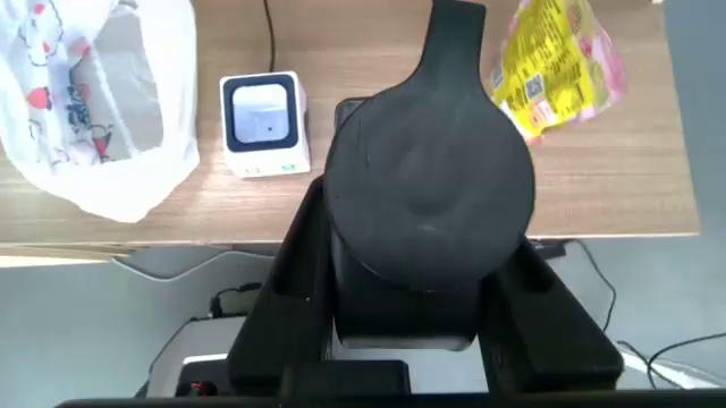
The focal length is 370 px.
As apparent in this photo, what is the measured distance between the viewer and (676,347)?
114.0cm

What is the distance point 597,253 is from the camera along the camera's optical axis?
1.185 metres

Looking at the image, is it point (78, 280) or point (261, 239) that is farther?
point (78, 280)

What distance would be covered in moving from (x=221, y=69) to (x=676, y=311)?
4.742ft

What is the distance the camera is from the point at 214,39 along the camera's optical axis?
1.738ft

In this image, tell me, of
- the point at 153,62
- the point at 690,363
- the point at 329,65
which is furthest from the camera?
the point at 690,363

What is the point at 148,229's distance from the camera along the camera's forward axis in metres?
0.483

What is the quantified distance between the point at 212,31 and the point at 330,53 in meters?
0.173

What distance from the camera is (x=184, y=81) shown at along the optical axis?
0.456 metres

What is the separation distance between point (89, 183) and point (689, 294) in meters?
1.564

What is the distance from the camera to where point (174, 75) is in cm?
44.1

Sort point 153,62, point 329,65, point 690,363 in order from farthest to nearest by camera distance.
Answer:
1. point 690,363
2. point 329,65
3. point 153,62

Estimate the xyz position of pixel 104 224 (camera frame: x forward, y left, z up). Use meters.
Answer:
(0.483, 0.334, -0.029)

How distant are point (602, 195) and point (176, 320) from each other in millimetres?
1189

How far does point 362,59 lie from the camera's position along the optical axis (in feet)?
1.721

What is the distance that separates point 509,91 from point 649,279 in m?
1.101

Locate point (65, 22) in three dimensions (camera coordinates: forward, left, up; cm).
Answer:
(48.9, 39.0, 23.7)

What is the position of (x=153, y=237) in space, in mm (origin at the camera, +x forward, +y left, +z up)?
(481, 269, -45)

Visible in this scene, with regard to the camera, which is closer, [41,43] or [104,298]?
[41,43]

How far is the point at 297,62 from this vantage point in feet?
1.718

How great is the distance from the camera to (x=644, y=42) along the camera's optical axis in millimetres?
528

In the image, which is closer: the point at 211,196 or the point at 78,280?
the point at 211,196

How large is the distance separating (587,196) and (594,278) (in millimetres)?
845
